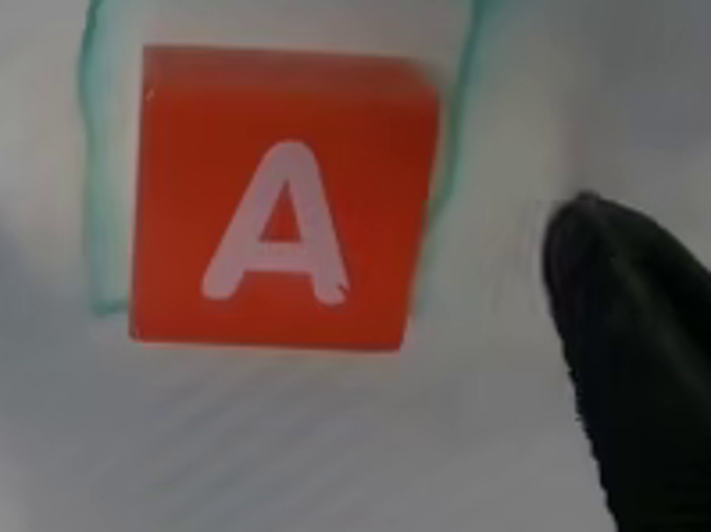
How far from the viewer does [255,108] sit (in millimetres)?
115

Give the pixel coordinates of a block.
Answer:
[276,194]

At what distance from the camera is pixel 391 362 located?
14.5 cm

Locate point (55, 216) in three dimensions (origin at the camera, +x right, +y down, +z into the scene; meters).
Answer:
(-0.035, -0.006, 0.130)

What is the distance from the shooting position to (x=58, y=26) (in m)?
0.121

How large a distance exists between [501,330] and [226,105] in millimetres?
50

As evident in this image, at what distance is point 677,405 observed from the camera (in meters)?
0.102

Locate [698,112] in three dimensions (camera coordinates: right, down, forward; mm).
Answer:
(37, -17, 138)

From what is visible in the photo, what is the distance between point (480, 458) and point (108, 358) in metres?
0.050

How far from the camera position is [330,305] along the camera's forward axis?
0.412 ft

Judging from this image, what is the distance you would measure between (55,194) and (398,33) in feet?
0.137

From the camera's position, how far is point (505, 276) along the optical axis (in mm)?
143

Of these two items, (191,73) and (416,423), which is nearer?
(191,73)

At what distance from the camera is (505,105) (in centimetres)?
13.4

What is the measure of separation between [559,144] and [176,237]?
0.150ft

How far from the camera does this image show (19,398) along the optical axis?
139 mm
